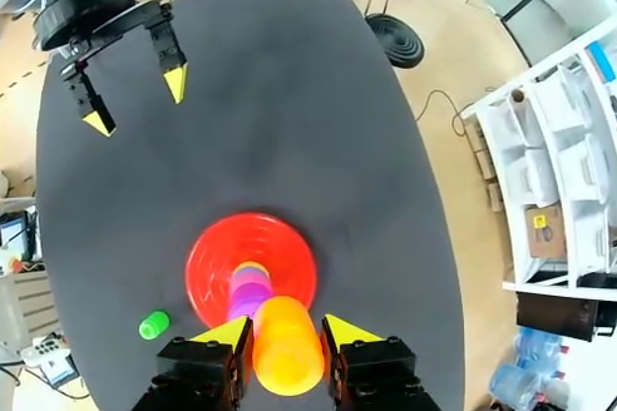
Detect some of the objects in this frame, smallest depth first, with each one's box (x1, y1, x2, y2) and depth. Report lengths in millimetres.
1. green cup: [139, 311, 171, 341]; 276 mm
2. red plate: [186, 213, 317, 328]; 327 mm
3. white storage bin: [489, 100, 524, 149]; 1050 mm
4. cardboard box: [487, 182, 503, 213]; 1199 mm
5. cardboard box: [474, 150, 497, 180]; 1215 mm

